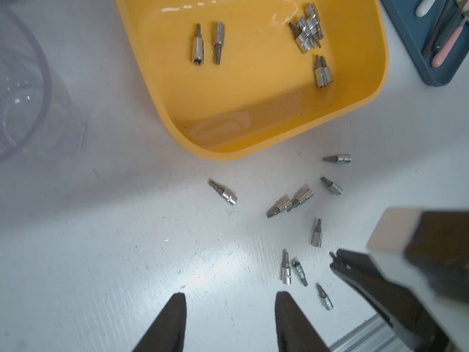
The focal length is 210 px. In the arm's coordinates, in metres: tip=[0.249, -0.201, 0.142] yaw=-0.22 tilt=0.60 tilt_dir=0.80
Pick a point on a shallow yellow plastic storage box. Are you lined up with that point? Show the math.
Shallow yellow plastic storage box: at (231, 108)
Spot straight below the gripper: (171, 229)
Offset right in the picture ~ 0.067 m
Offset up in the picture ~ 0.124 m
Picture right, in the arm's axes = (cos(yaw), sin(yaw)) = (cos(-0.22), sin(-0.22)) = (0.976, -0.218)
Picture up, in the arm's axes = (-sin(yaw), cos(yaw)) = (0.218, 0.976)
Move = offset right * picture right + offset up * picture up = 0.067 * (0.976, -0.218) + 0.124 * (0.218, 0.976) = (0.092, 0.106) m
Target = tip + move = (0.249, -0.201) + (0.092, 0.106) = (0.341, -0.095) m
Distance to move = sqrt(0.092**2 + 0.106**2) = 0.140 m
Lined up (within 0.02 m)? 0.140 >= 0.02, so no
